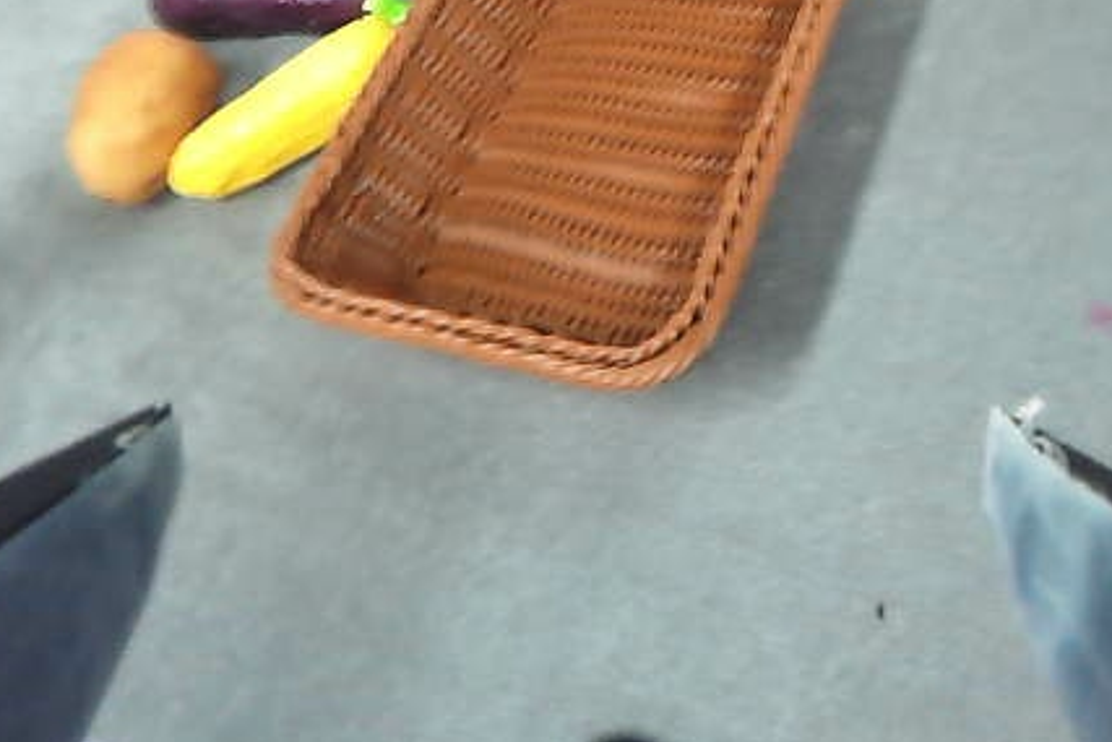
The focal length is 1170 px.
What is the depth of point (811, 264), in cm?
46.5
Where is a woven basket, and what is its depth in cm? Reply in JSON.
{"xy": [535, 196], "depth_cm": 51.4}
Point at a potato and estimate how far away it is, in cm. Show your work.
Location: (149, 87)
Edges: (88, 188), (182, 38)
Span in the image = √((182 − 88)² + (188 − 38)²) = 177 px
Real span ≈ 8.6 cm
Distance = focal length × real span ÷ span in the image = 1170 × 8.6 ÷ 177 = 56.8 cm
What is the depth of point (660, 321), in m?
0.457
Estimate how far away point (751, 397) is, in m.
0.442
